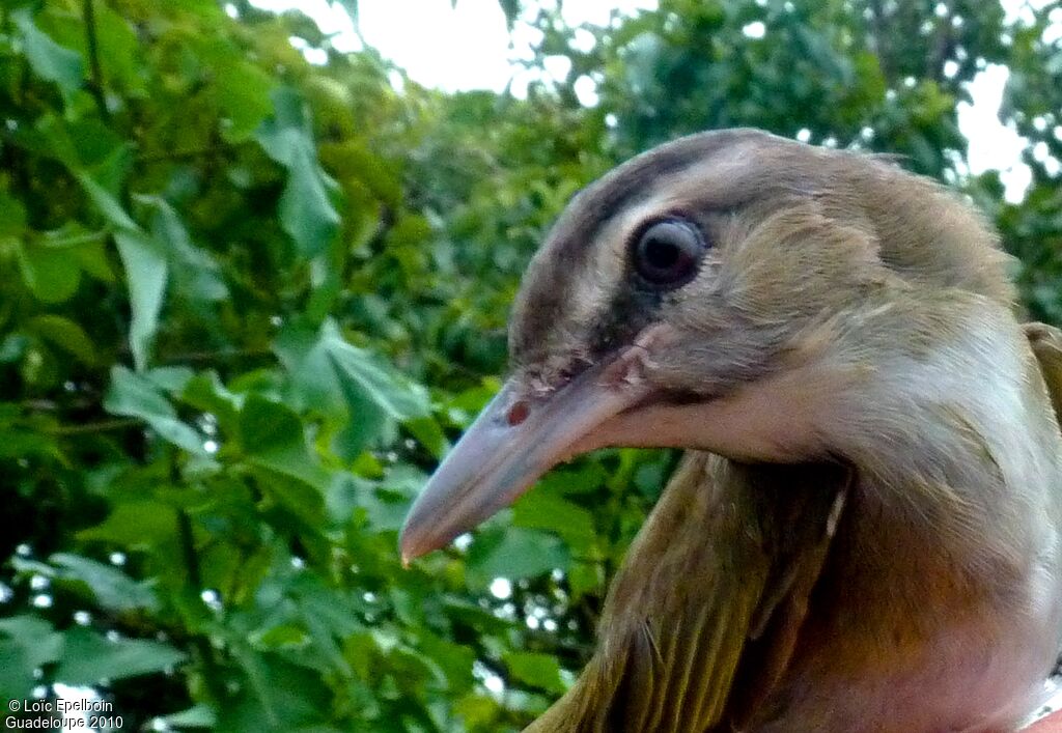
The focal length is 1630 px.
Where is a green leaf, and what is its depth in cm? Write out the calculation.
Location: (302, 174)
Endpoints: (278, 89), (318, 253)
Size in pixels = √((318 - 278)² + (253 - 89)²) = 169 px
Real size ≈ 9.7 cm
Depth = focal length × real size / size in pixels = 1630 × 9.7 / 169 = 93.6 cm
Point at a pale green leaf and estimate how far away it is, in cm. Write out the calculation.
Location: (142, 290)
Endpoints: (140, 233), (145, 368)
Size in pixels = √((145 - 140)² + (368 - 233)²) = 135 px
Real size ≈ 7.0 cm
Depth = focal length × real size / size in pixels = 1630 × 7.0 / 135 = 84.5 cm
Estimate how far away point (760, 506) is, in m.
0.79
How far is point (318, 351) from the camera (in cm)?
94.4
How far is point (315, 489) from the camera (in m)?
0.89
